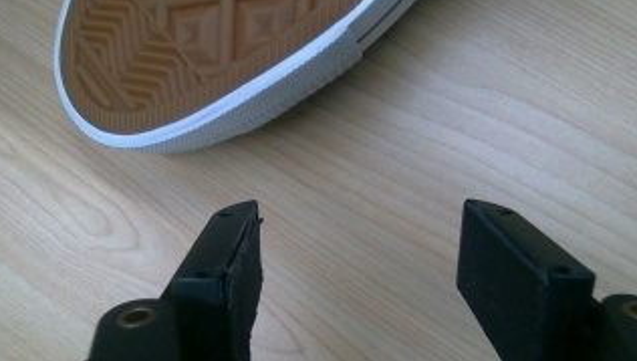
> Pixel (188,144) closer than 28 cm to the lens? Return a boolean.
true
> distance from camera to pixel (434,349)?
16 cm
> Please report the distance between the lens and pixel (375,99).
18 cm
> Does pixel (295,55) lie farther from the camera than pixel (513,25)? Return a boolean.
false
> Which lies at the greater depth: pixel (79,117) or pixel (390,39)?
pixel (390,39)
